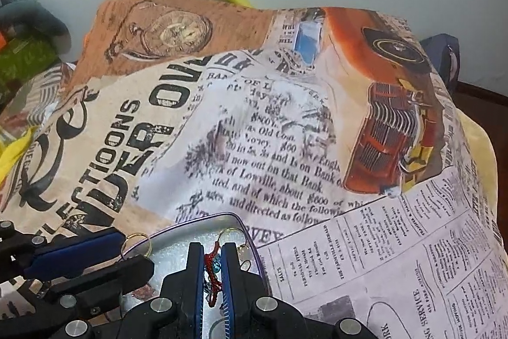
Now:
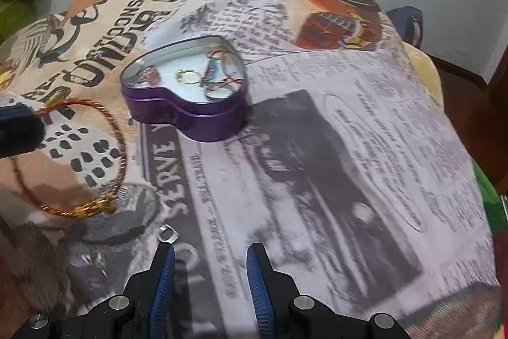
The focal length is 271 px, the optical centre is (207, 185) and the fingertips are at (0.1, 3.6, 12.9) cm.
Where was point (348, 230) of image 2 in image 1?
out of view
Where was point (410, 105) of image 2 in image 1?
[473, 281]
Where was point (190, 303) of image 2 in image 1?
out of view
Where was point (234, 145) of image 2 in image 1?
out of view
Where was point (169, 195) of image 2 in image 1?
out of view
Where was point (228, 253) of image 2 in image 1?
out of view
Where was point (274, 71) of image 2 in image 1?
[311, 256]
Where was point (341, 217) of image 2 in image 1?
out of view
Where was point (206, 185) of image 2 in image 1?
out of view
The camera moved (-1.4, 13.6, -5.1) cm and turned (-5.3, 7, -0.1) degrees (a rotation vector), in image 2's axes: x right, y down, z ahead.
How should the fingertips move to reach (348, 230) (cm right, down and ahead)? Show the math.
Same point in image 1: out of view, so can't triangulate
Depth ≈ 13.1 cm
Right of the camera ≈ 7.7 cm
Down from the camera ≈ 2.4 cm
Offset = (right, down, depth) − fingertips = (7.7, 2.4, 13.1) − (0.1, 3.6, 12.9) = (7.6, -1.2, 0.2) cm
Between the fingers? no
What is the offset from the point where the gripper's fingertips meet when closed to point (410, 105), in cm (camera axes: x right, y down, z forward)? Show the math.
Same point in image 1: (473, 281)
Lens distortion: too large to triangulate
Depth ≈ 19.7 cm
Right of the camera ≈ 19.5 cm
Down from the camera ≈ -7.7 cm
Offset = (right, down, depth) − fingertips = (19.5, -7.7, 19.7) − (0.1, 3.6, 12.9) = (19.4, -11.3, 6.8) cm
Between the fingers? no
